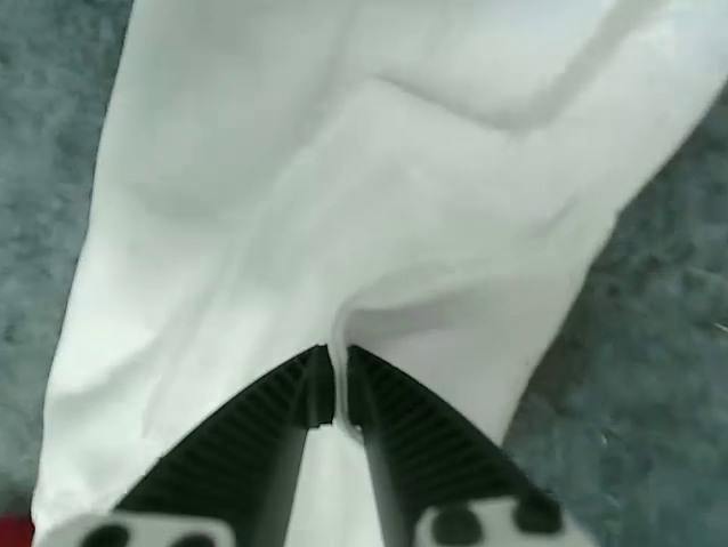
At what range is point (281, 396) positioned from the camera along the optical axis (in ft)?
0.389

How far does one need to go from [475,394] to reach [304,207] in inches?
2.98

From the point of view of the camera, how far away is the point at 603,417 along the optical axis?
155 millimetres

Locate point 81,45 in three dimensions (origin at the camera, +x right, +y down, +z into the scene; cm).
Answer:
(-7.2, -5.8, 13.2)

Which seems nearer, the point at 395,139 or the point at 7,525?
the point at 395,139

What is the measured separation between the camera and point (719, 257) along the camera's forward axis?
13.9cm

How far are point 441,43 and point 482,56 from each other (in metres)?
0.011

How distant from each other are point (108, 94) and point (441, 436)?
0.119 m

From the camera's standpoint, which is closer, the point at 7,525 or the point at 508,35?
the point at 508,35

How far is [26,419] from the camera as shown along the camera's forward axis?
0.167m

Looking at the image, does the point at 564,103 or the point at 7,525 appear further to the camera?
the point at 7,525

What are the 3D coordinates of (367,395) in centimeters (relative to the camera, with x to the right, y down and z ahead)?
(0.1, 2.8, 12.0)

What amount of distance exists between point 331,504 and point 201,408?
53 millimetres

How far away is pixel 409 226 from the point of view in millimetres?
143

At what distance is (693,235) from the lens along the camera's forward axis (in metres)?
0.137

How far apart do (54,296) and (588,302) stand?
15.5 centimetres

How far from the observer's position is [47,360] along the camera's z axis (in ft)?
0.522

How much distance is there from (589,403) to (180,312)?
0.124m

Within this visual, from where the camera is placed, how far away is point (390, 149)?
13.9 centimetres

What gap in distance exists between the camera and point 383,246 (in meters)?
0.144

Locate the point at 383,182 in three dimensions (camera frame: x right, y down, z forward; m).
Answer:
(0.005, -0.025, 0.141)
